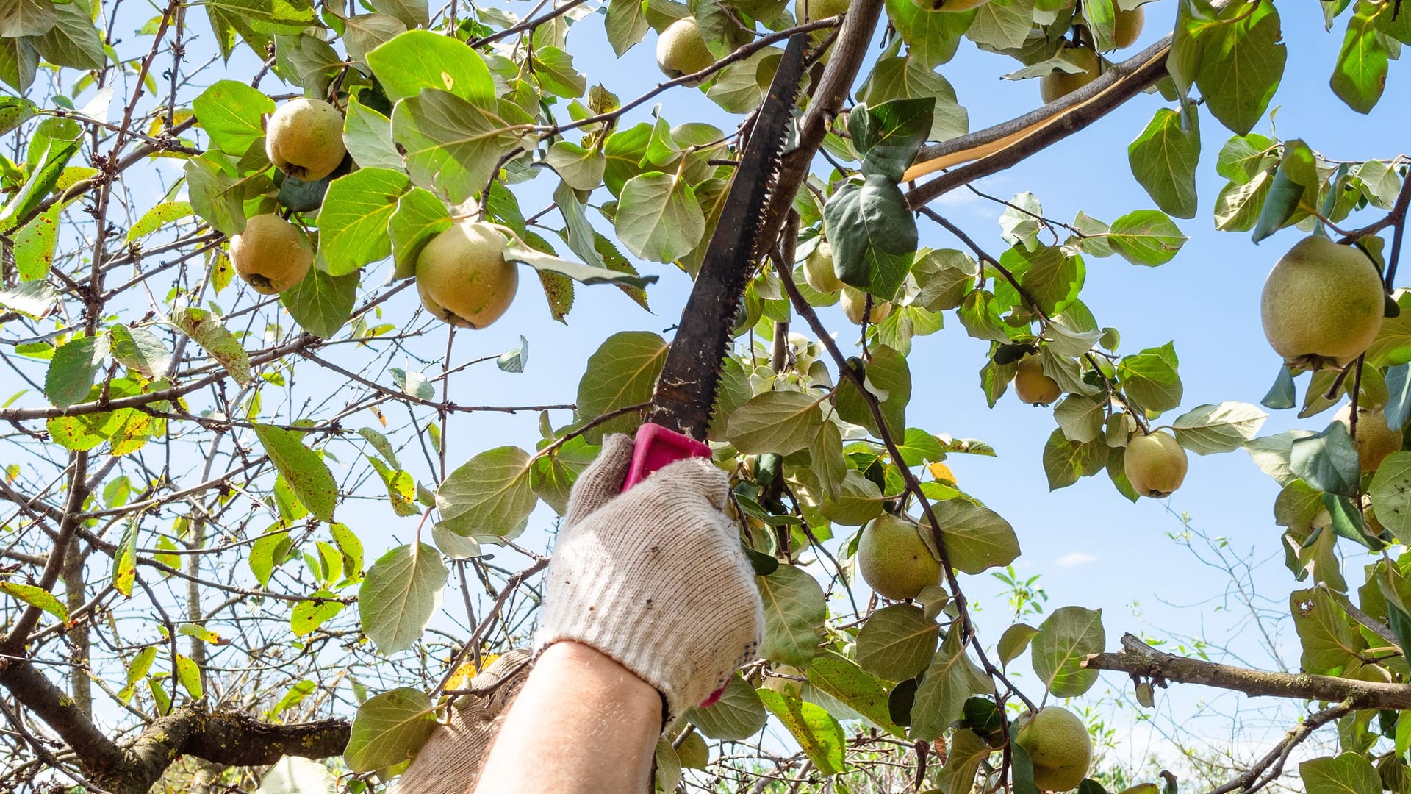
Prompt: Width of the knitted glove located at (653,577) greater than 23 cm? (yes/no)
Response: No

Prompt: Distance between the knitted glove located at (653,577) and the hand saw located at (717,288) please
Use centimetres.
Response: 18.1

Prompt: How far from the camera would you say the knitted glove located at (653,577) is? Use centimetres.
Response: 59.5

